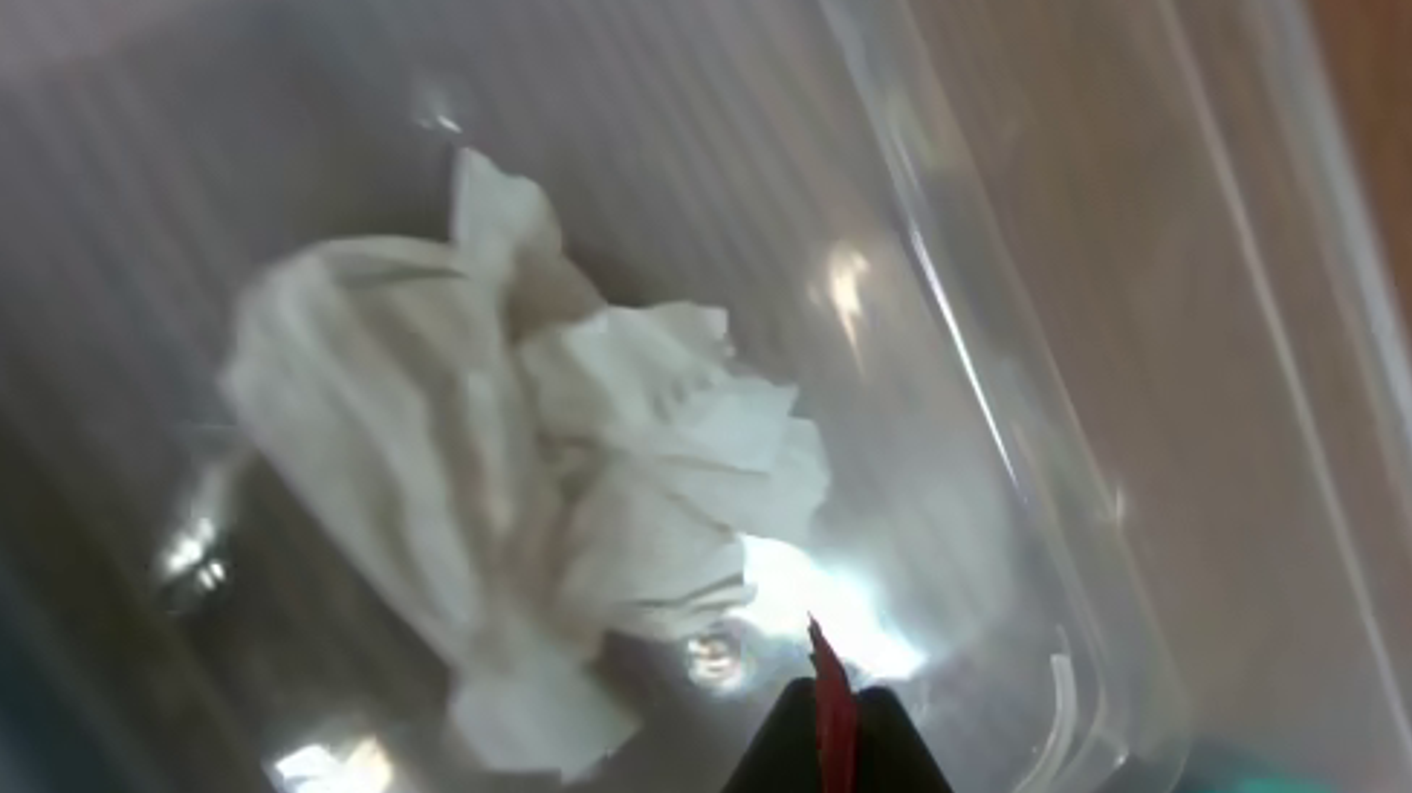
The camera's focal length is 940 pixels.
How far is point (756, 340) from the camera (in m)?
0.205
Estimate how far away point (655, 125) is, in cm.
19.4
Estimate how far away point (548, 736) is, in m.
0.167
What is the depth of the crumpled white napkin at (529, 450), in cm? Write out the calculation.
Real size: about 7.5 cm
Endpoints: (359, 568), (724, 317)
Apparent size = sqrt((724 - 359)^2 + (568 - 317)^2) = 443 px
Depth = focal length * real size / apparent size = 940 * 7.5 / 443 = 15.9 cm
